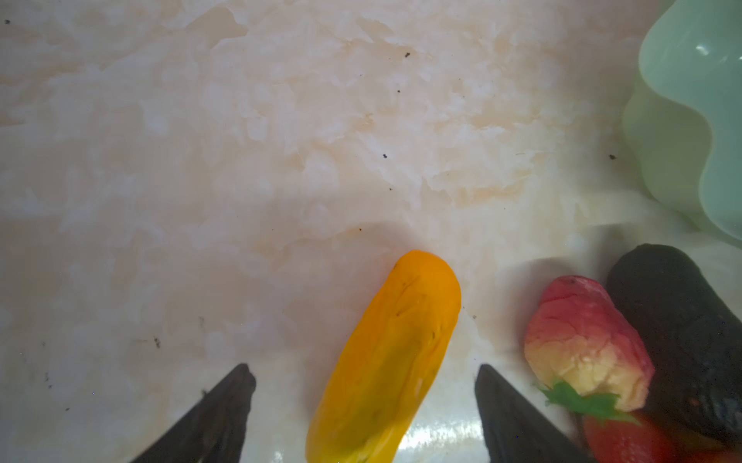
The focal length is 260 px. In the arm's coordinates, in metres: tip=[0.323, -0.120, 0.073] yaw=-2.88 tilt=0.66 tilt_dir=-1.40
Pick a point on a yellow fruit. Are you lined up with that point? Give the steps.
Yellow fruit: at (417, 288)
Going straight down, the gripper lands at: (355, 359)
Gap right in the picture ≈ 0.031 m
Gap up in the picture ≈ 0.030 m
Picture right, in the arm's axes = (cos(yaw), sin(yaw)) = (cos(-2.88), sin(-2.88)) = (-0.966, -0.259)
Picture up, in the arm's axes = (-sin(yaw), cos(yaw)) = (0.259, -0.966)
Move = gap right × picture right + gap up × picture up = 0.031 × (-0.966, -0.259) + 0.030 × (0.259, -0.966) = (-0.022, -0.037) m
New position = tip + move = (0.323, -0.120) + (-0.022, -0.037) = (0.301, -0.157) m
Distance to move = √((-0.022)² + (-0.037)²) = 0.043 m
Lined up (within 0.02 m)? 0.043 ≥ 0.02, so no
